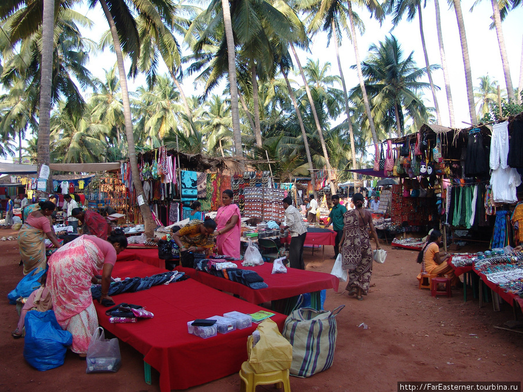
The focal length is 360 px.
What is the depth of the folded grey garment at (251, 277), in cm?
450.8
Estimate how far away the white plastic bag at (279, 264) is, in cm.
516.0
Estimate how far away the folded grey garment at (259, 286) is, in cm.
438.7
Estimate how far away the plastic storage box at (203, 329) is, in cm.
322.1
